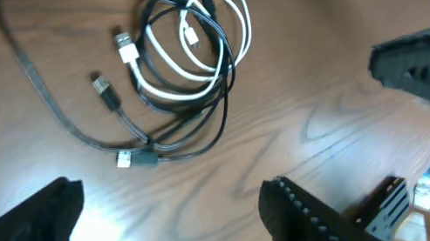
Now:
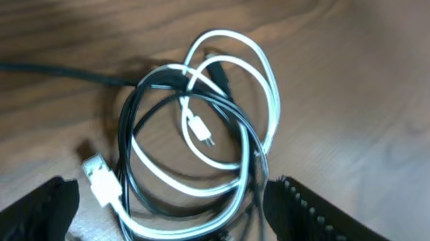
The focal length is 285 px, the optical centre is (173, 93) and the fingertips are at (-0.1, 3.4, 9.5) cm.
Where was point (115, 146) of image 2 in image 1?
[137, 31]
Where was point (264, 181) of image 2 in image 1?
[233, 84]
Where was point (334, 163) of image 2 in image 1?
[290, 91]
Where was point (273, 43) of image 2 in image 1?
out of view
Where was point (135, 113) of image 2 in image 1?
[150, 12]
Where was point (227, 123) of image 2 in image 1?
[211, 39]
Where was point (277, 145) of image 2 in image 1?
[247, 65]
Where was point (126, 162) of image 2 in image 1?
[143, 40]
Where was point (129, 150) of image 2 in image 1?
[145, 34]
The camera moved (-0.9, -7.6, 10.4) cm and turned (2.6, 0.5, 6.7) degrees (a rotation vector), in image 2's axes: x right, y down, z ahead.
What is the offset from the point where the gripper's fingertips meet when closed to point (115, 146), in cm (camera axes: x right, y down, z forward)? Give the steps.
Same point in image 1: (137, 31)
Lens distortion: small
Without the rotation = (137, 31) rotated by (-2.6, -0.5, -6.7) degrees = (129, 49)
Disparity in y = 49 - 146 = -97 px
Pixels from centre = 49 - 93 = -44 px
Depth = (focal length · move down - pixels from centre · move ahead) / disparity = (285 · (-7.6) - (-44) · 10.4) / (-97) = (-2166 - (-457.6)) / (-97) = -1708.4 / (-97) = 17.6 cm
Right of the camera = (x - centre x) · depth / focal length = (115 - 173) · 17.6 / 285 = -3.6 cm
Down from the camera = (y - centre y) · depth / focal length = (146 - 93) · 17.6 / 285 = 3.3 cm
From the fingertips = (right, down, depth) - fingertips = (-3.6, 3.3, 17.6) - (-0.1, 3.4, 9.5) = (-3.5, -0.1, 8.1) cm
Is that point where the fingertips would close? no
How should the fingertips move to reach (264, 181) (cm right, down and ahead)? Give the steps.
Same point in image 1: (233, 84)
Lens distortion: small
Without the rotation = (233, 84) rotated by (-2.6, -0.5, -6.7) degrees = (230, 90)
Disparity in y = 90 - 181 = -91 px
Pixels from centre = 90 - 93 = -3 px
Depth = (focal length · move down - pixels from centre · move ahead) / disparity = (285 · (-7.6) - (-3) · 10.4) / (-91) = (-2166 - (-31.2)) / (-91) = -2134.8 / (-91) = 23.5 cm
Right of the camera = (x - centre x) · depth / focal length = (264 - 173) · 23.5 / 285 = 7.5 cm
Down from the camera = (y - centre y) · depth / focal length = (181 - 93) · 23.5 / 285 = 7.3 cm
From the fingertips = (right, down, depth) - fingertips = (7.5, 7.3, 23.5) - (-0.1, 3.4, 9.5) = (7.6, 3.9, 14.0) cm
Is that point where the fingertips would close? no
